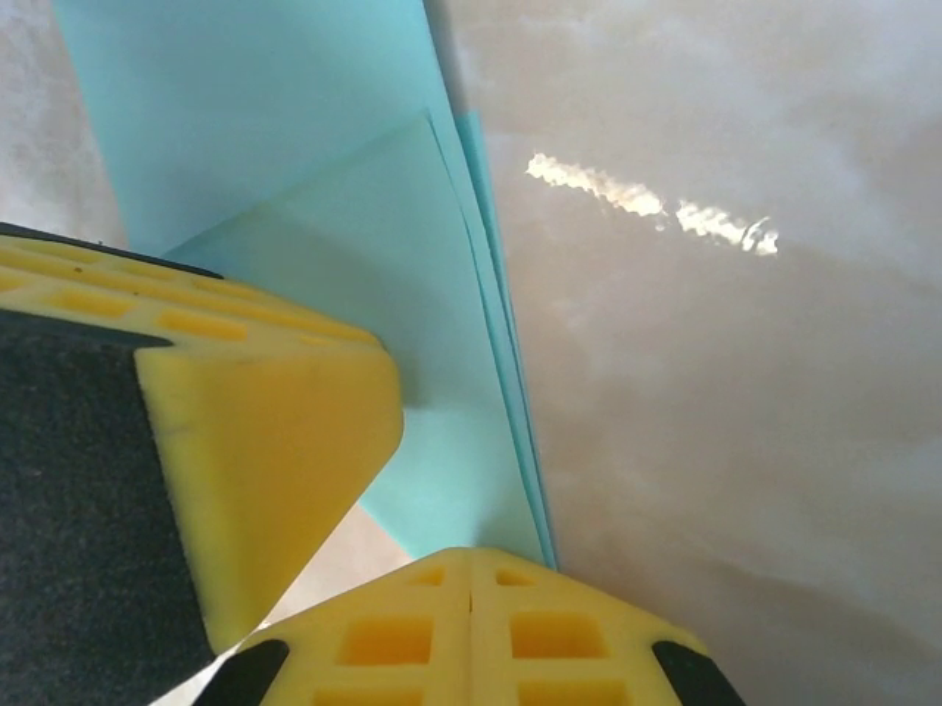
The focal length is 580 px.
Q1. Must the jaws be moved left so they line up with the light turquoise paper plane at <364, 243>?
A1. Yes

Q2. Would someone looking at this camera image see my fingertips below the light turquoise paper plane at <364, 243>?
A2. Yes.

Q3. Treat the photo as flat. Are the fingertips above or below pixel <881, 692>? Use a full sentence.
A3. The fingertips appear above pixel <881, 692> in the photo.

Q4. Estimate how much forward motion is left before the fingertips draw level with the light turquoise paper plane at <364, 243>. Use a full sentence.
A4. The along-axis distance from the fingertips to the light turquoise paper plane at <364, 243> works out to 1.0 inches.

